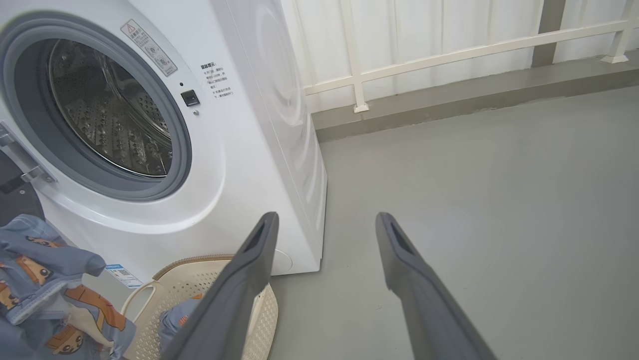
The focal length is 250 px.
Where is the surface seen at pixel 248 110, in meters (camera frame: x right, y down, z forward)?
(-0.101, -0.099, 0.358)

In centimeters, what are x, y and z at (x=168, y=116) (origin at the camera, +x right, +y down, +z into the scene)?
(-23.7, -10.0, 38.6)

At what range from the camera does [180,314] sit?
0.469 metres

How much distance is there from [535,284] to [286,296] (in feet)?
1.632

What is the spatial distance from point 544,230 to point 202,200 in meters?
0.732

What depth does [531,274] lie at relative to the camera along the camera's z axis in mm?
462

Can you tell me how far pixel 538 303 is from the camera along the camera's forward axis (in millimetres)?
421

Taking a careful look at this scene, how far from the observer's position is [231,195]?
17.76 inches

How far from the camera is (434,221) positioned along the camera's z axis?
63.0 cm

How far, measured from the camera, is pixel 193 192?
47.6 centimetres

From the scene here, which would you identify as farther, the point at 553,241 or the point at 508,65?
the point at 508,65

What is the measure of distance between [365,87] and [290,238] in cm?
97.3

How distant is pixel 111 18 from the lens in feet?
1.015

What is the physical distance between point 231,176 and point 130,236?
32.0cm

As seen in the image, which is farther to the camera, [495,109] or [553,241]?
[495,109]

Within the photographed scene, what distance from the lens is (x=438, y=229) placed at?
60.7 centimetres

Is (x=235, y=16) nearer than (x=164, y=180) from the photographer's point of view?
Yes
